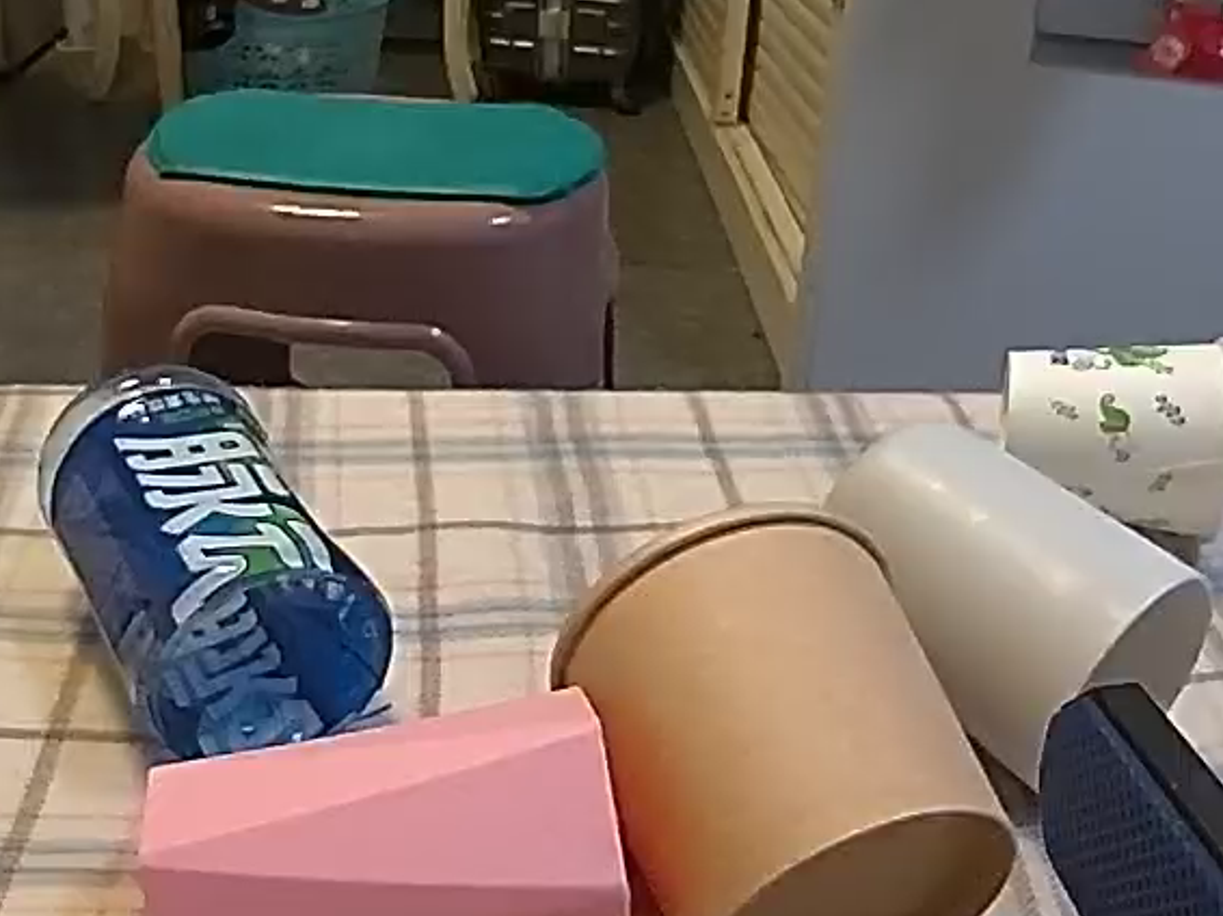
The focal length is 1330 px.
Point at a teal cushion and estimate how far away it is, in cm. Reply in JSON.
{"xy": [344, 145], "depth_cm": 89.7}
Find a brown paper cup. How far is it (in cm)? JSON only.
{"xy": [800, 789], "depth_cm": 24.4}
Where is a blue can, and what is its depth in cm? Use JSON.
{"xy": [247, 631], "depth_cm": 30.0}
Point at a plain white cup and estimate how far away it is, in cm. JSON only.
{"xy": [1029, 593], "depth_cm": 31.1}
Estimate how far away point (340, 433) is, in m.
0.480
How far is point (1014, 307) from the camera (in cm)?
140.7
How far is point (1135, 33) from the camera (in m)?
1.352
